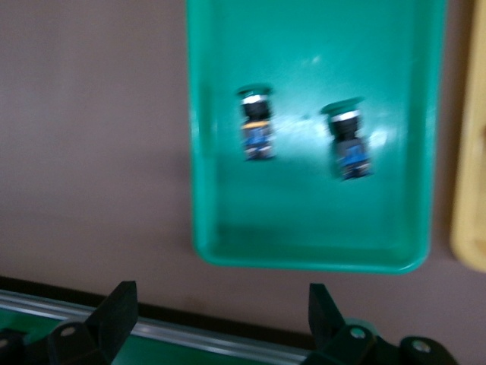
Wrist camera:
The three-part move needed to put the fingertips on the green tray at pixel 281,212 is 5.5 cm right, 0.5 cm up and 18.2 cm forward.
